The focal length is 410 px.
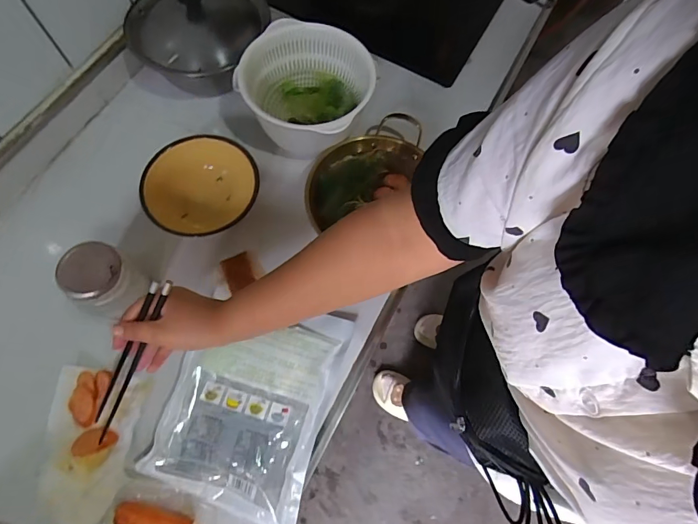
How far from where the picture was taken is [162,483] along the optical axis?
1.638 feet

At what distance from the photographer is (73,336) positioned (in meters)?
0.670

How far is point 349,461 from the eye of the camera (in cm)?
139.7

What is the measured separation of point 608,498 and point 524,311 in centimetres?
13.3

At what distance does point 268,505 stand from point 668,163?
1.721 ft

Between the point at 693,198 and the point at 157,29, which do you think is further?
the point at 157,29

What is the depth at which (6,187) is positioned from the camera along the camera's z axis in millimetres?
636

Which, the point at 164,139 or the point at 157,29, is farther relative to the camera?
the point at 164,139

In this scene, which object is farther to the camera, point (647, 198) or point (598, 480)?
point (598, 480)

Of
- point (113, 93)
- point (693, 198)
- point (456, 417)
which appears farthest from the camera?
point (113, 93)

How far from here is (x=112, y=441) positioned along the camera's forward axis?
52.3 centimetres

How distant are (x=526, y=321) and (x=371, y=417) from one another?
4.130 ft

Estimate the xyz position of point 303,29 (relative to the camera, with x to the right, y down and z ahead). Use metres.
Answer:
(-0.078, -0.399, 0.700)

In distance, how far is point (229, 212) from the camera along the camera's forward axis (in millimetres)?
618

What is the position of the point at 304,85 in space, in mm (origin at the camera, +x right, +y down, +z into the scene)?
(-83, -324, 749)

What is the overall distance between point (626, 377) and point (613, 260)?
0.089 meters

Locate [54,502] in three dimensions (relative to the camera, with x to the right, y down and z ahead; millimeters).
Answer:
(-356, 290, 487)

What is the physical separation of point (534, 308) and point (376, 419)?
1275 mm

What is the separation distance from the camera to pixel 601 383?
0.277 m

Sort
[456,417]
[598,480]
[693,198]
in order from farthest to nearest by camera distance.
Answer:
[456,417] > [598,480] > [693,198]

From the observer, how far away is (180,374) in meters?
0.538

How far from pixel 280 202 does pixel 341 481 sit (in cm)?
108.9

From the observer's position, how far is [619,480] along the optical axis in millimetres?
269
